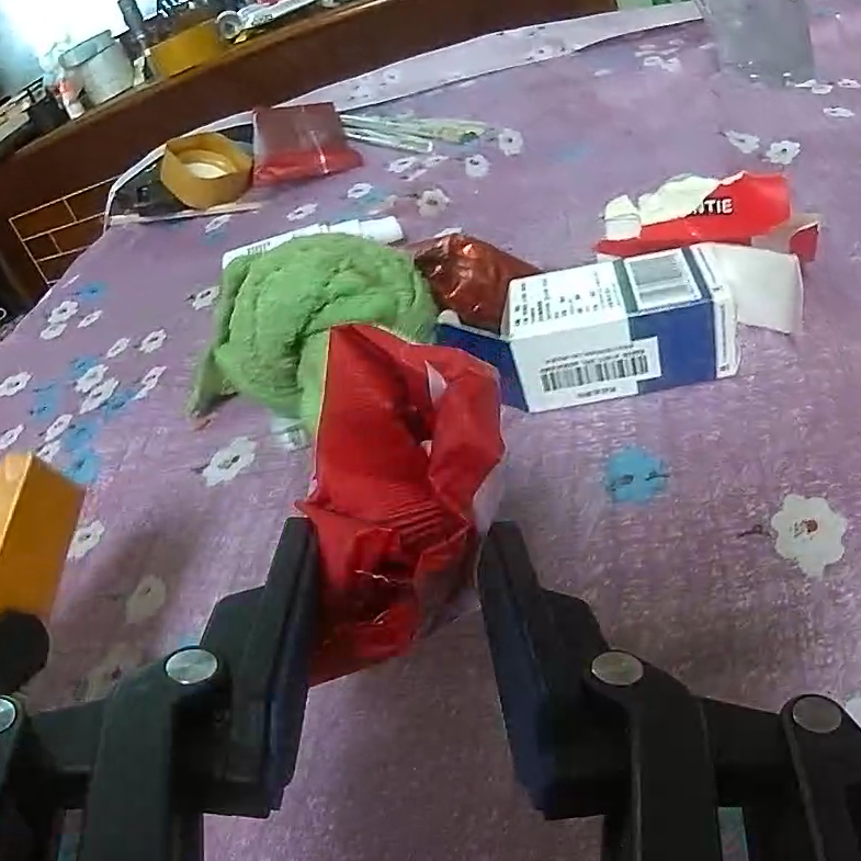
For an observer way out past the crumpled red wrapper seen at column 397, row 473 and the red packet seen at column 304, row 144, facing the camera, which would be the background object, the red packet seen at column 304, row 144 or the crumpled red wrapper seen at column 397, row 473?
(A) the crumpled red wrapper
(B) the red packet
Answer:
(A) the crumpled red wrapper
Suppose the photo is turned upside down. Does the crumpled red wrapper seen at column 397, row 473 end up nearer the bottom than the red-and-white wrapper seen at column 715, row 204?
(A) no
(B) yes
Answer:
(A) no
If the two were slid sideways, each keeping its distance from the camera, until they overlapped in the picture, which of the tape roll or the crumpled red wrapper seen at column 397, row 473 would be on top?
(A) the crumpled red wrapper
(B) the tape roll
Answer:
(A) the crumpled red wrapper
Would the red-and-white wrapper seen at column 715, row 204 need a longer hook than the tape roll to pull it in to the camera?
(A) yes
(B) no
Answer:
(B) no
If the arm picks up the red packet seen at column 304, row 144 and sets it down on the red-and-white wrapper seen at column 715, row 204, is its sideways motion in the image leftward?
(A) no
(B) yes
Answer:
(A) no
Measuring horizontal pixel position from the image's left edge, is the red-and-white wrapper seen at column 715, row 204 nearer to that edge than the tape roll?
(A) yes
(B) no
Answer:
(B) no
